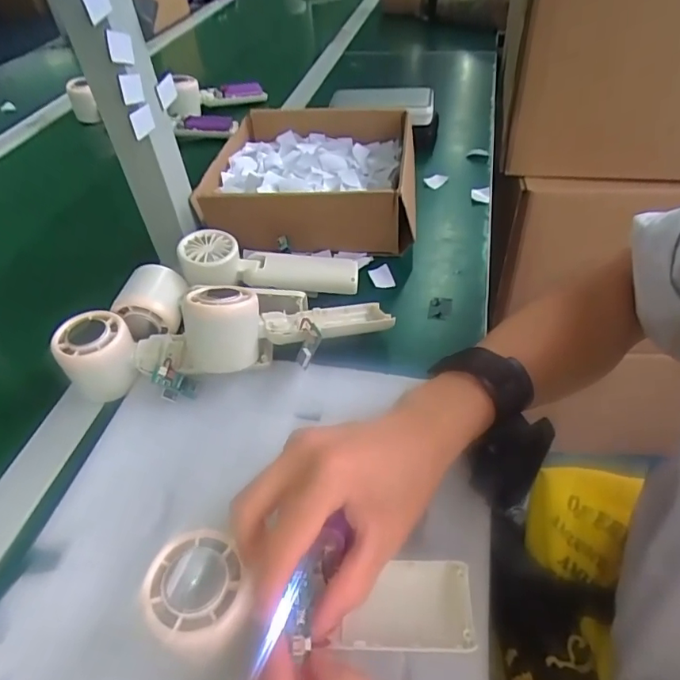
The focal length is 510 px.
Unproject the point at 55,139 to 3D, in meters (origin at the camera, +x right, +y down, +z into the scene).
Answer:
(-0.446, -0.314, 0.796)

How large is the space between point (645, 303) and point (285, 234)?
1.048ft

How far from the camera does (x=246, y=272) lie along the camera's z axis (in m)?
0.47

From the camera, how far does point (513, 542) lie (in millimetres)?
410

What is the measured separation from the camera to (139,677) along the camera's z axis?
27.6 cm

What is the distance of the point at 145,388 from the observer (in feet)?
1.30

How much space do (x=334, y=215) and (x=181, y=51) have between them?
3.402ft

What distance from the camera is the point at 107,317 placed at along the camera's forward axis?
40.2 cm

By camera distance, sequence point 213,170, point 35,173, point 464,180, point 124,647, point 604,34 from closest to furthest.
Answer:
point 124,647
point 213,170
point 464,180
point 604,34
point 35,173

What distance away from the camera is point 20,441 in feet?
2.52

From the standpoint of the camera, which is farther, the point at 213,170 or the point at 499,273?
the point at 499,273

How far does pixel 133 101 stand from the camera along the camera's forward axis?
40.4cm

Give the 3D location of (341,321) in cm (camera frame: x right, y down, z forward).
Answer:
(0.1, -1.6, 43.8)

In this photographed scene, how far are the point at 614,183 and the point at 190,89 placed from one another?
0.64 metres

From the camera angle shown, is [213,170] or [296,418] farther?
[213,170]

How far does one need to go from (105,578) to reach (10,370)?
0.58m

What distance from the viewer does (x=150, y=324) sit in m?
0.42

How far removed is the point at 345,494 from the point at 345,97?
25.00 inches

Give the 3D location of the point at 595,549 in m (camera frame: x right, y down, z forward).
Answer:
(0.195, 0.160, 0.387)

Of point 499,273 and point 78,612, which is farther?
point 499,273

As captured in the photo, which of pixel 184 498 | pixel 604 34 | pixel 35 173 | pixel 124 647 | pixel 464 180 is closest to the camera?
pixel 124 647

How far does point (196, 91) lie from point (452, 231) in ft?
1.60

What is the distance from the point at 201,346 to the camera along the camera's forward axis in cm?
38.6
